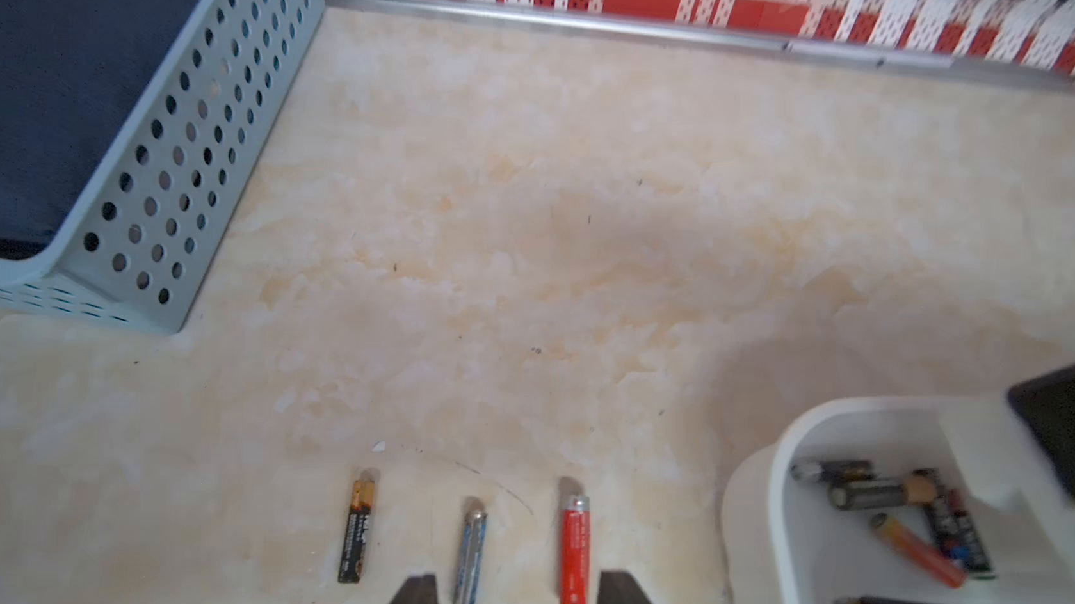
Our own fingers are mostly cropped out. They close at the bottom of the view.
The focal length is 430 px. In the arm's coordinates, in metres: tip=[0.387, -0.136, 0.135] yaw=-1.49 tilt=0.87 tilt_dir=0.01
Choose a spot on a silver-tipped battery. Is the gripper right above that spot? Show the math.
Silver-tipped battery: pixel (476, 520)
Going straight down, the gripper lands at: (493, 567)
Error right in the picture ≈ -0.008 m
Error up in the picture ≈ 0.020 m
Picture right, in the arm's axes = (cos(yaw), sin(yaw)) = (cos(-1.49), sin(-1.49)) = (0.081, -0.997)
Picture up, in the arm's axes = (-sin(yaw), cos(yaw)) = (0.997, 0.081)
Move = error right × picture right + error up × picture up = -0.008 × (0.081, -0.997) + 0.020 × (0.997, 0.081) = (0.019, 0.010) m
Goal = tip + move = (0.387, -0.136) + (0.019, 0.010) = (0.406, -0.126) m
Length of the move = √(0.019² + 0.010²) = 0.021 m
Lined up (within 0.02 m)? 0.021 ≥ 0.02, so no
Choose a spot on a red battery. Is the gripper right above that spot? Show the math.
Red battery: pixel (574, 533)
Going straight down, the gripper lands at: (493, 567)
Error right in the picture ≈ 0.039 m
Error up in the picture ≈ 0.014 m
Picture right, in the arm's axes = (cos(yaw), sin(yaw)) = (cos(-1.49), sin(-1.49)) = (0.081, -0.997)
Picture up, in the arm's axes = (-sin(yaw), cos(yaw)) = (0.997, 0.081)
Move = error right × picture right + error up × picture up = 0.039 × (0.081, -0.997) + 0.014 × (0.997, 0.081) = (0.017, -0.038) m
Goal = tip + move = (0.387, -0.136) + (0.017, -0.038) = (0.404, -0.174) m
Length of the move = √(0.017² + (-0.038)²) = 0.042 m
Lined up (within 0.02 m)? 0.042 ≥ 0.02, so no
